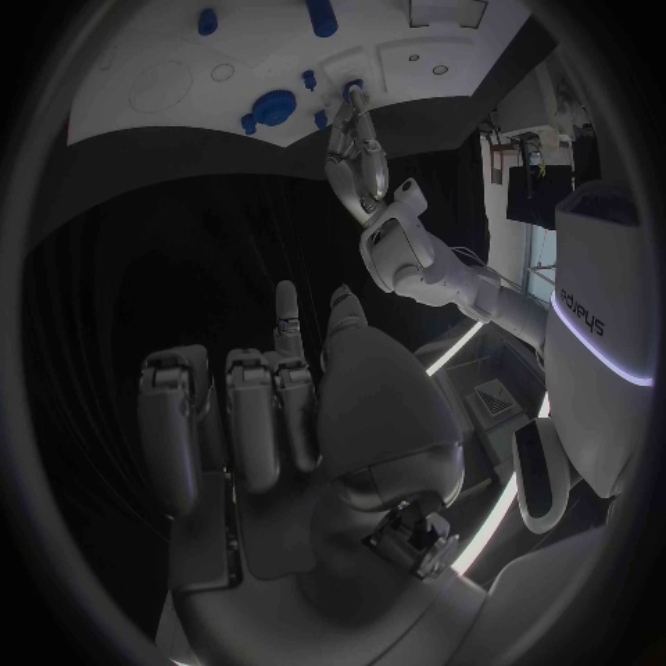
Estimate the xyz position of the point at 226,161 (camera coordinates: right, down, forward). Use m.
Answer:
(-0.203, -0.270, 0.280)

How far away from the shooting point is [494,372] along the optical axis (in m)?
2.232

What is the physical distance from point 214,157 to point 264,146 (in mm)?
100

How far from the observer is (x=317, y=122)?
233 mm

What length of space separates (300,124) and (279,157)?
0.151 metres

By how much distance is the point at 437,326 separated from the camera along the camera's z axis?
4.796ft

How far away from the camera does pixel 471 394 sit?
86.84 inches

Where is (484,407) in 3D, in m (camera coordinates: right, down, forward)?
(2.221, 0.865, 2.034)

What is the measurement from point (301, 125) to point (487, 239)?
6.808ft

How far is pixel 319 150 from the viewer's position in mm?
398

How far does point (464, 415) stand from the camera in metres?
2.111

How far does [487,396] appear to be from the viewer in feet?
6.862

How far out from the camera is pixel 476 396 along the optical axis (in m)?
2.164

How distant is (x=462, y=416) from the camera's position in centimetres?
210.3

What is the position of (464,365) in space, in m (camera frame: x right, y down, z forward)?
(2.114, 0.428, 2.464)
